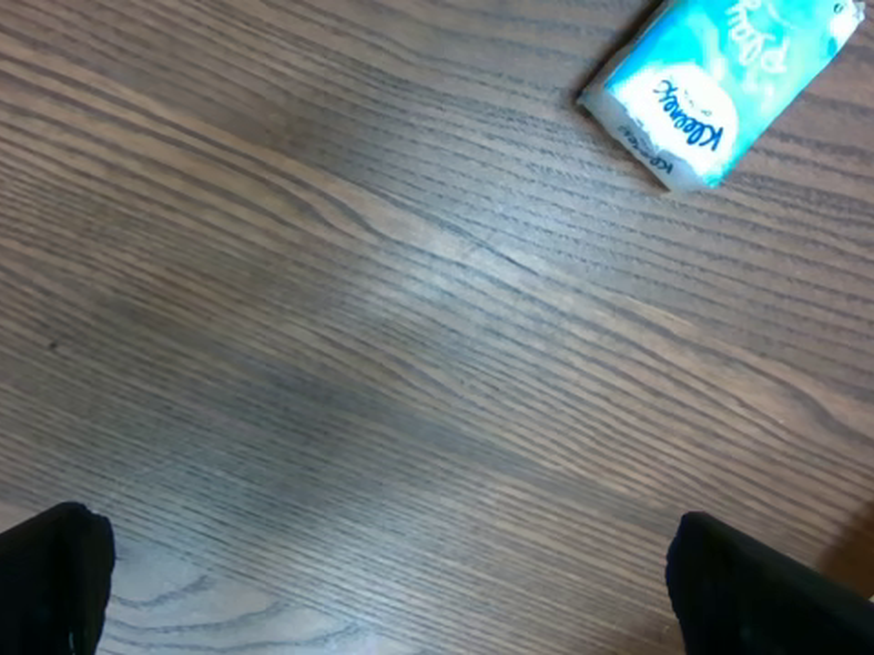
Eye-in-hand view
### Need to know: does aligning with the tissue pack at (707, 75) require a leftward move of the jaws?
no

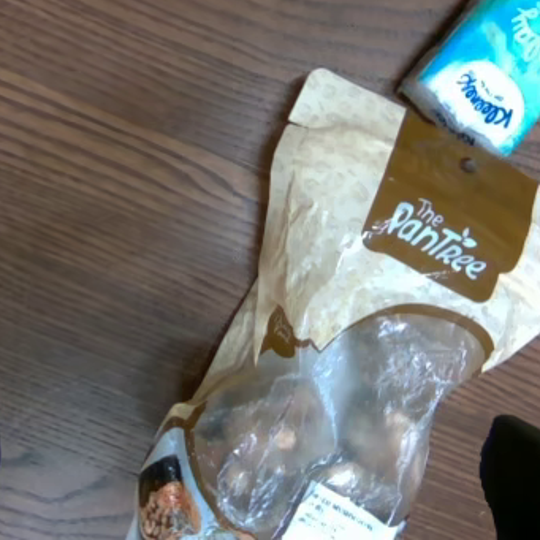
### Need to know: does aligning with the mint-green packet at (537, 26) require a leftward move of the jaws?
no

